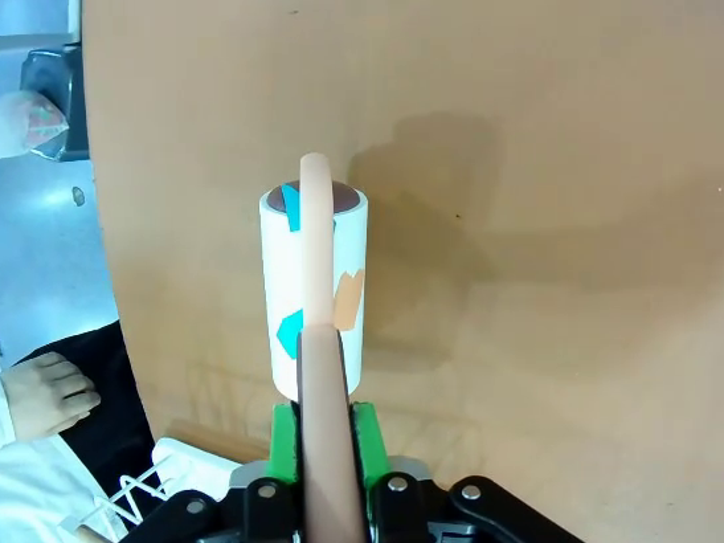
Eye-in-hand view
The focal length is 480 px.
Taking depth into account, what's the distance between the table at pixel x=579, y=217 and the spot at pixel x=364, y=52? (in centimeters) ~13.3 centimeters
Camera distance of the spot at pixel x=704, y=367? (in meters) ~0.203 meters
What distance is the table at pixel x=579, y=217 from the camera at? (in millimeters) ~210 millimeters
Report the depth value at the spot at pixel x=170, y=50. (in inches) ~10.9 inches
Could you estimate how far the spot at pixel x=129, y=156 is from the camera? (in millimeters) ~329 millimeters
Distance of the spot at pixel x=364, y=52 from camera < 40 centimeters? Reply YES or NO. YES
